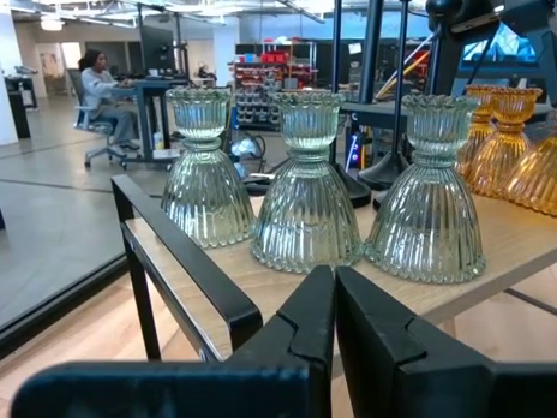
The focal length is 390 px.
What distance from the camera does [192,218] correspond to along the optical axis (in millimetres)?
226

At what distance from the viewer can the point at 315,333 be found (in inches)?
2.61

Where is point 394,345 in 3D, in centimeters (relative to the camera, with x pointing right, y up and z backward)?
(1.9, -2.2, -6.2)

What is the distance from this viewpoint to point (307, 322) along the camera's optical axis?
0.071 m

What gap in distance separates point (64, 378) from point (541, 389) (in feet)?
0.144

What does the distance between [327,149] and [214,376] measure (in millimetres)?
176

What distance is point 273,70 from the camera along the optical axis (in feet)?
8.898

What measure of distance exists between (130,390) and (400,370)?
3.8 centimetres

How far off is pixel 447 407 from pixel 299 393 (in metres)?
0.019

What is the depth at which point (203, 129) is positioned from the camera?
0.224 m

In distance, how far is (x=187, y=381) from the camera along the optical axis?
3.6cm

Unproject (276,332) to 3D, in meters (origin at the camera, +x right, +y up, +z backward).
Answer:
(0.000, -0.022, -0.068)

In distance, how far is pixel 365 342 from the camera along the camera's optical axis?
7.2 cm

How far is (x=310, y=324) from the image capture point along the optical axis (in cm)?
7.0

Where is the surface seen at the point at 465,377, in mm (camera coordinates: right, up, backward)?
(19, -17, -39)

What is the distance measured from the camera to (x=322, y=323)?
0.230ft
